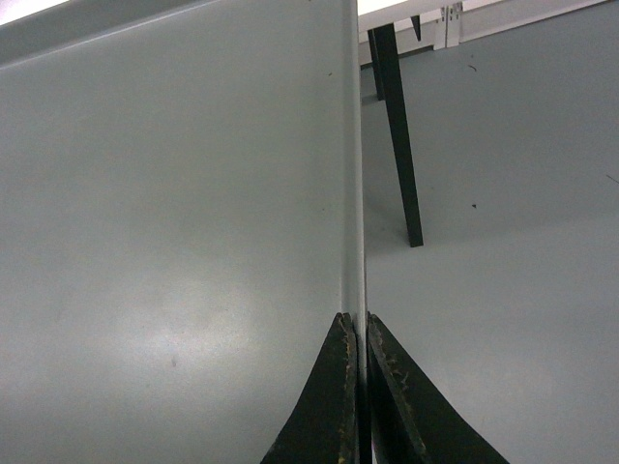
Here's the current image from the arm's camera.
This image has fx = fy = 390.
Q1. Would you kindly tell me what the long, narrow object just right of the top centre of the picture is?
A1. It is a black, straight support that looks like a furniture leg.

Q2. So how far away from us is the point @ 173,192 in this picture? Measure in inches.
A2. 5.7

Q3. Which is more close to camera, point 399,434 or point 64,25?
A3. point 399,434

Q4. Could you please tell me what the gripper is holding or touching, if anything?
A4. It doesn't appear to be holding anything.

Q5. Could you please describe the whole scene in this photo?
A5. The view looks down past dark gripper fingers at a smooth, pale grey surface that fills the left side and ends in a straight edge near the middle. To the right is a lower grey area that looks like a floor, with a few small dark specks on it. A black, leg-like support and part of a white object are visible near the top.

